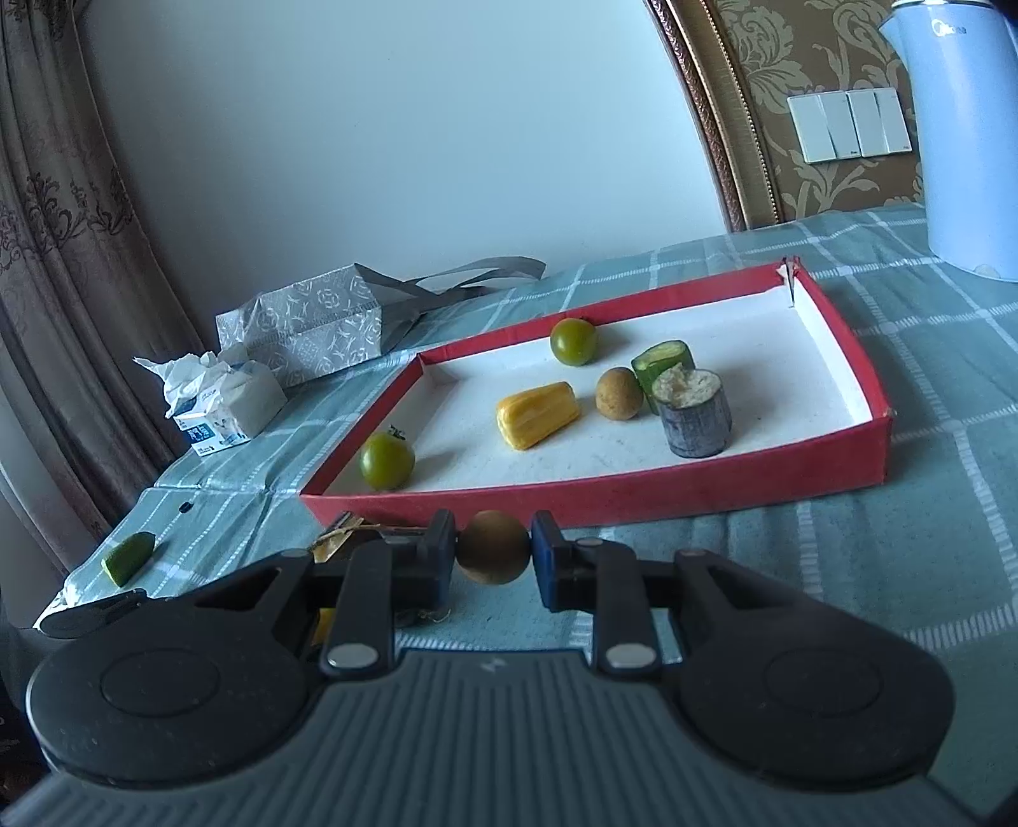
<question>Would a gripper nudging the cucumber stub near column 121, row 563 straight to the image's closest side edge push it left or right?
(a) right
(b) left</question>
<answer>(b) left</answer>
<question>Suppose the brown ball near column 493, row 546 leans over sideways onto the cucumber stub. Which side of the brown ball should be propped, left or right, camera's view?
(a) left
(b) right</question>
<answer>(a) left</answer>
<question>A robot reported the brown ball as the less distant object compared with the cucumber stub. Was that report accurate?
(a) no
(b) yes</question>
<answer>(b) yes</answer>
<question>In 'the brown ball is ___ the camera than the cucumber stub', which phrase, farther from or closer to, would make the sentence right?
(a) closer to
(b) farther from</question>
<answer>(a) closer to</answer>
